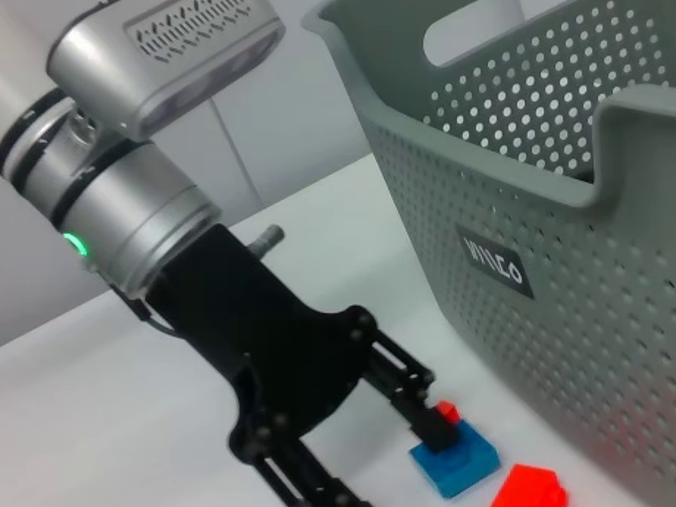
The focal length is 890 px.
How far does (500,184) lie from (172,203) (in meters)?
0.151

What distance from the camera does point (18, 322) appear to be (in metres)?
0.774

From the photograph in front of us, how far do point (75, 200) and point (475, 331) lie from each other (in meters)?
0.192

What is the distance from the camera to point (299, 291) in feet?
1.994

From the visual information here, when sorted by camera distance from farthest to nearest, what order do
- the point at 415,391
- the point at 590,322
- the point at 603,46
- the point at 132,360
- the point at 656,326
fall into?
the point at 132,360, the point at 603,46, the point at 415,391, the point at 590,322, the point at 656,326

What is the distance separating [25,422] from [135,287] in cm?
27.8

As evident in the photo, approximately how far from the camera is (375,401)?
46.5cm

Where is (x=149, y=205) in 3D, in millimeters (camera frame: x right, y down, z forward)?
(-78, -20, 370)

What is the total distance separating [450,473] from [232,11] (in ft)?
0.694

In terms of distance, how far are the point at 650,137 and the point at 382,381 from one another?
0.218m

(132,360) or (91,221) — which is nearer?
(91,221)

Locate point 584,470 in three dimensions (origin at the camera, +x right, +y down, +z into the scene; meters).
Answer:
(0.102, 0.090, 0.368)

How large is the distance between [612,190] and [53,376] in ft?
1.678

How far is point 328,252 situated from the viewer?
25.30 inches

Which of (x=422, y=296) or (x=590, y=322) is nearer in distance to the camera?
(x=590, y=322)

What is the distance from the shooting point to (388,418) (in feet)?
1.475

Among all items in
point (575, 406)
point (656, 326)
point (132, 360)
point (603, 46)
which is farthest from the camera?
point (132, 360)

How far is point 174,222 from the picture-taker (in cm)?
36.9

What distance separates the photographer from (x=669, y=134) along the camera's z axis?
0.193 meters

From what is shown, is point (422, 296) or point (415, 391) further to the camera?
point (422, 296)

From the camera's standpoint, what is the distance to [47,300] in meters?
0.775

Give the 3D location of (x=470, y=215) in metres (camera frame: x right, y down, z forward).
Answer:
(0.051, -0.015, 0.340)

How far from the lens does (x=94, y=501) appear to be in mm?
491
